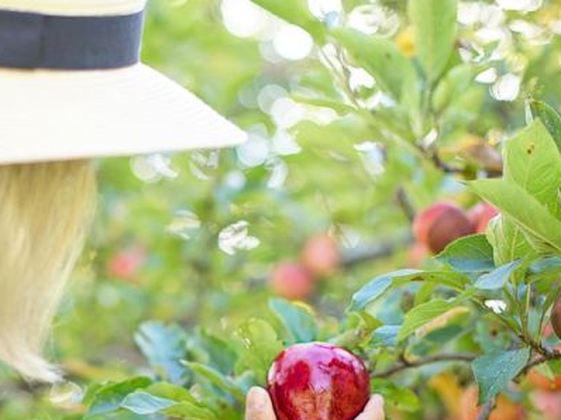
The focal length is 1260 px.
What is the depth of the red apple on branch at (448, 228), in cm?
158.0
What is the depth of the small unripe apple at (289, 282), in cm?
267.2
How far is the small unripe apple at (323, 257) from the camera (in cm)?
271.5
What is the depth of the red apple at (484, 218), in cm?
157.7
